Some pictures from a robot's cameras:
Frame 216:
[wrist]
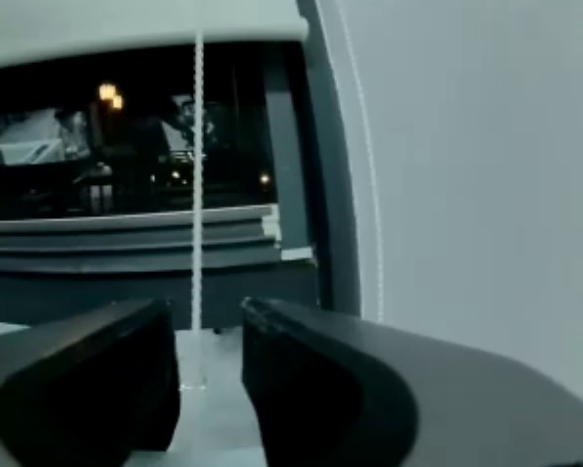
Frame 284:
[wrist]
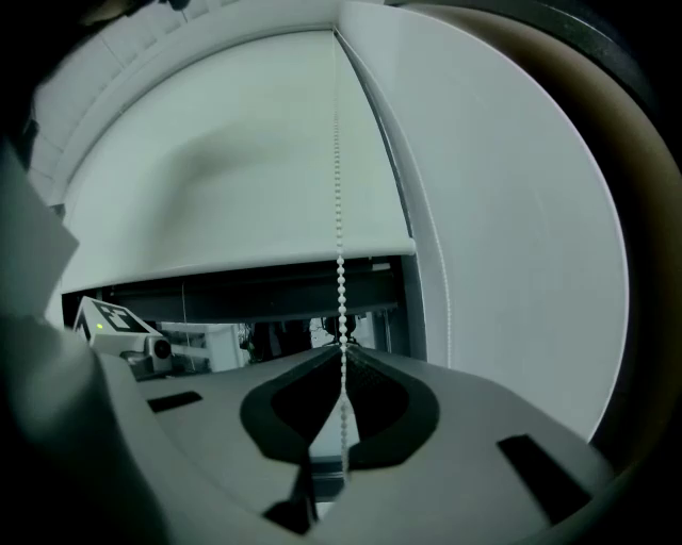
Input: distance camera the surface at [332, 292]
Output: About 0.284m.
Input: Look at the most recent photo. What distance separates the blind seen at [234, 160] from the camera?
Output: About 0.210m.
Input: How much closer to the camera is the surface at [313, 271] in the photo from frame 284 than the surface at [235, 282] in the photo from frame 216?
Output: 0.052m.
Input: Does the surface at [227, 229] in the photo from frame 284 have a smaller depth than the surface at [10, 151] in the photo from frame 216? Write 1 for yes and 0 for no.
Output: 1
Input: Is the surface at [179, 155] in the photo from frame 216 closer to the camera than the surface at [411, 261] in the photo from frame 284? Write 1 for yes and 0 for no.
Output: 0
